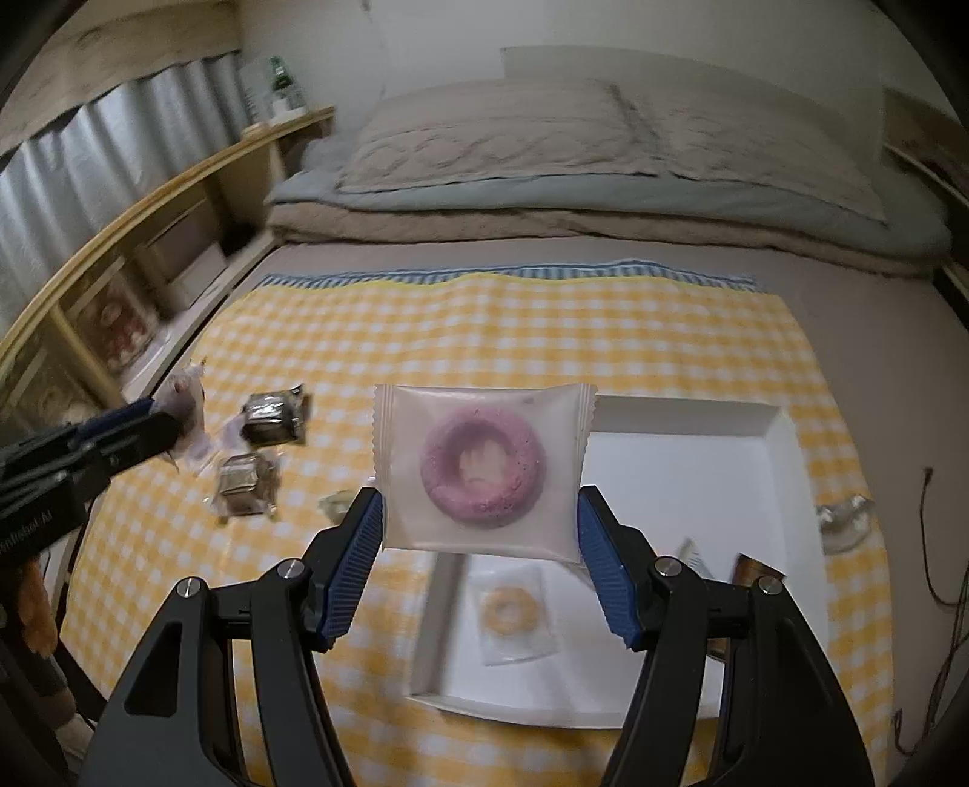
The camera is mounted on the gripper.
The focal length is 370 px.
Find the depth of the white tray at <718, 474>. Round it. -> It's about 30 centimetres away.
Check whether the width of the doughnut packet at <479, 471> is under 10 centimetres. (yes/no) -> yes
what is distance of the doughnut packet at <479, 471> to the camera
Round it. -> The camera is 11 centimetres from the doughnut packet at <479, 471>.
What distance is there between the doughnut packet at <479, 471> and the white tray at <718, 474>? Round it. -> Best guess: 30 centimetres.
